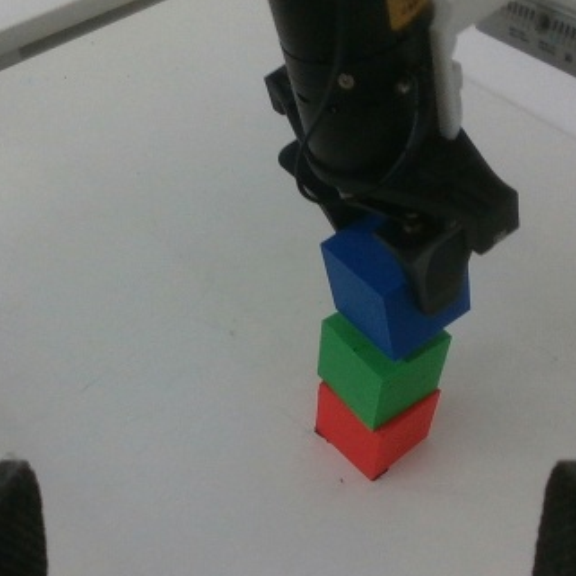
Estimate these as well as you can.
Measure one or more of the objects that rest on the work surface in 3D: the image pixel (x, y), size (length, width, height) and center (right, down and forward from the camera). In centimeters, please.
red cube: [372, 453], [6.6, 3.3, 5.1], [5.0, 8.7, 47.5] cm

